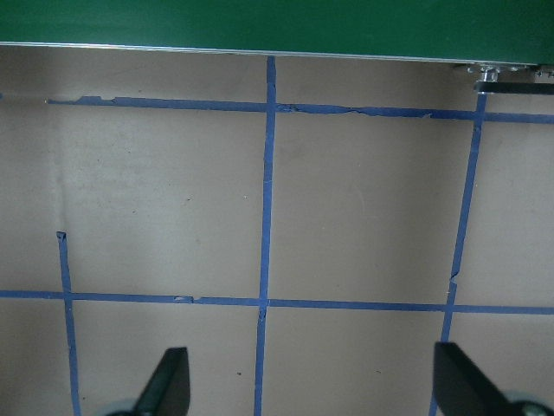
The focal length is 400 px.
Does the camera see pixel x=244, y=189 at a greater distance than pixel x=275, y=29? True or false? true
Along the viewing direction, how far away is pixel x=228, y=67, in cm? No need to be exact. around 44 cm
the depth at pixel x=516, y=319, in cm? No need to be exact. around 52 cm
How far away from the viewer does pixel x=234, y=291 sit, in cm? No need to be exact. around 50 cm
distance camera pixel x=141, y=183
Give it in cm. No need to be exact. around 47 cm
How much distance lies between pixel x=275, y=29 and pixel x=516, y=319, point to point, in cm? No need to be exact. around 46 cm
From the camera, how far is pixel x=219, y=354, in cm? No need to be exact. around 52 cm
